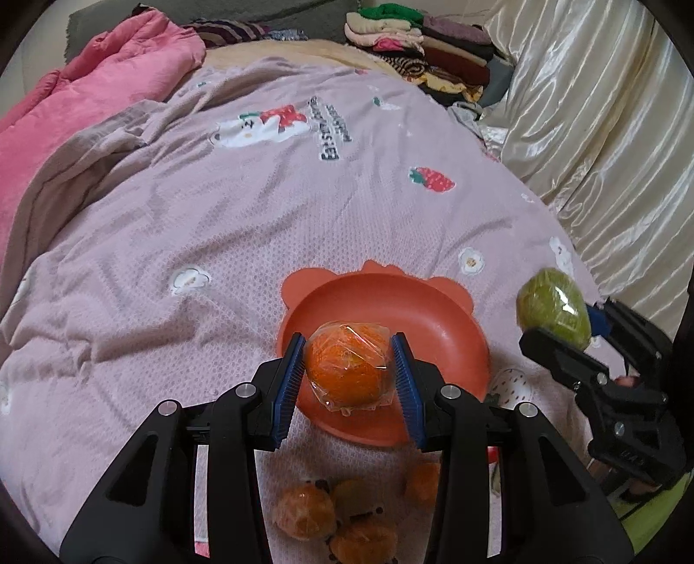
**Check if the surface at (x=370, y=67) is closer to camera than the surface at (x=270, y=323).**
no

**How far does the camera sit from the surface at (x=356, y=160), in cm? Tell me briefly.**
Close to 32.8 centimeters.

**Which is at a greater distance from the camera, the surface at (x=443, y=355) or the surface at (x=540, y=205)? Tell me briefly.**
It's the surface at (x=540, y=205).

